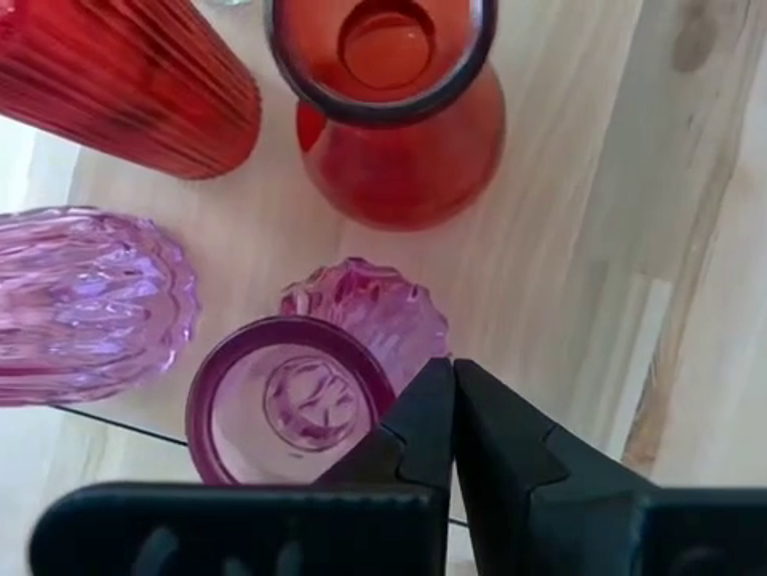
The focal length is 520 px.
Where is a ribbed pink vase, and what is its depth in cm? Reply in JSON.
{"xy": [45, 295], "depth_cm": 14.1}
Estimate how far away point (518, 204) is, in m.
0.196
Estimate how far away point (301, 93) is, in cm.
9.6
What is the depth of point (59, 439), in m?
0.253
